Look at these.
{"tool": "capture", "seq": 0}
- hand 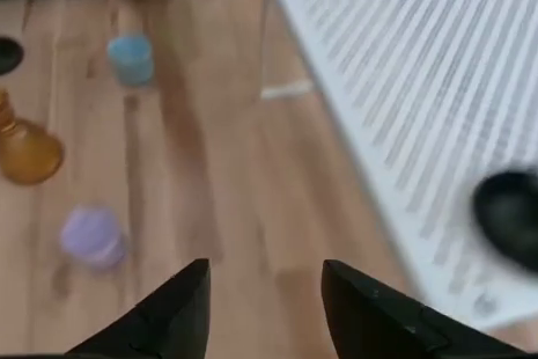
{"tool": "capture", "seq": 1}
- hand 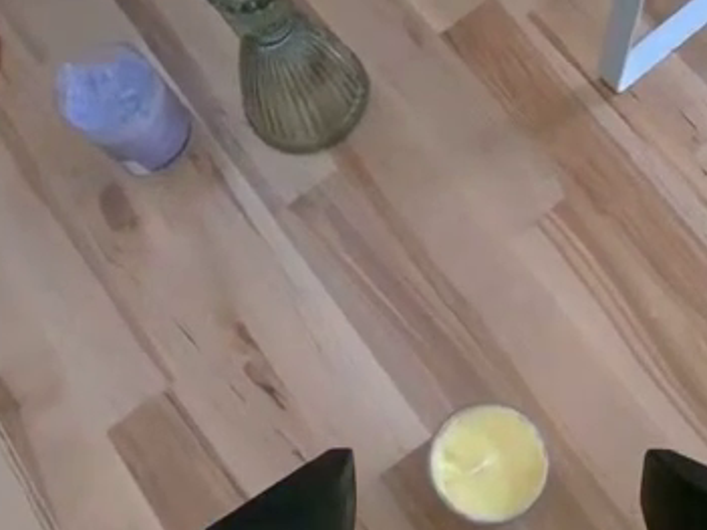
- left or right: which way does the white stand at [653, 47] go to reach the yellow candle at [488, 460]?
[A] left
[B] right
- [A] left
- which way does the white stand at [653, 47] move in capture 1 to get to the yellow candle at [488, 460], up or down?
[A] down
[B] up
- [A] down
